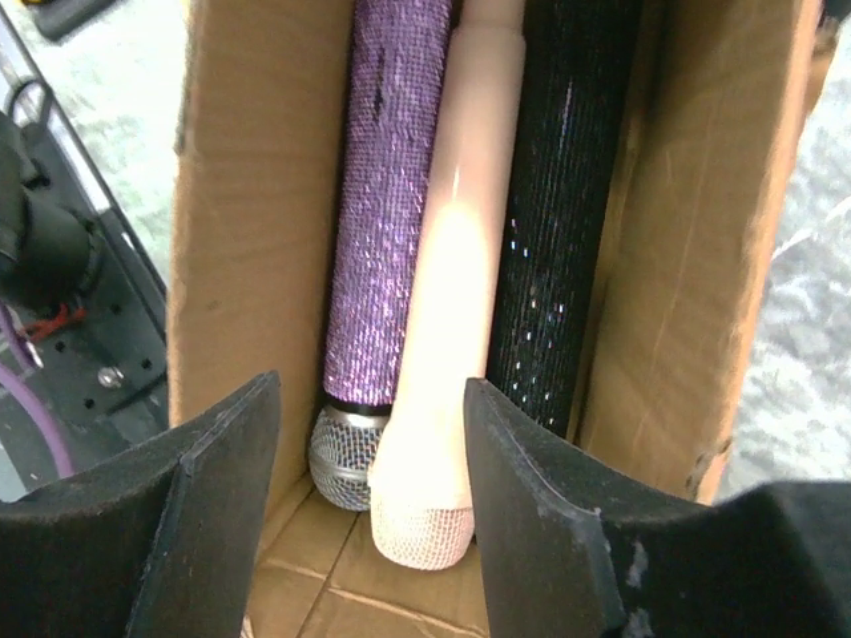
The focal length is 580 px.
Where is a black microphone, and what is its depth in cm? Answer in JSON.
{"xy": [561, 200], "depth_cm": 22.0}
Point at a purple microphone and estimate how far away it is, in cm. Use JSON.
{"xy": [376, 200], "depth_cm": 23.3}
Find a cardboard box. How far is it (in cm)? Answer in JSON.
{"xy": [696, 200], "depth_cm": 16.4}
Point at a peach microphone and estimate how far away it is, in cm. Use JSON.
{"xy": [463, 239], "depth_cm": 22.3}
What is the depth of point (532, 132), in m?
0.221
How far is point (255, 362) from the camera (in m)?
0.208
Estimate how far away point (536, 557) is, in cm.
7.3
